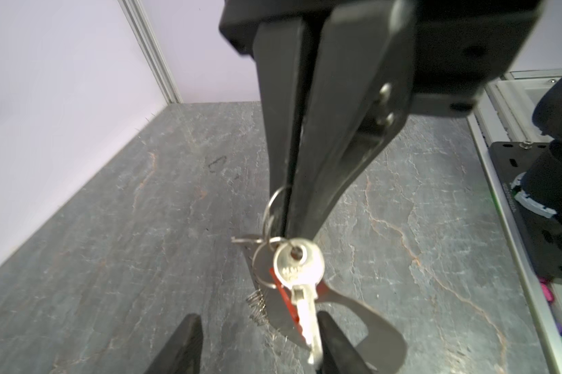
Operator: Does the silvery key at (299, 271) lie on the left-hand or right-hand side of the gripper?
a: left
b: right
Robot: b
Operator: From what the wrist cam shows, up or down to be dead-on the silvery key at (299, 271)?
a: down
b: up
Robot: b
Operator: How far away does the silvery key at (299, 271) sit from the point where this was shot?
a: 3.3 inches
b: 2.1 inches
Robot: a
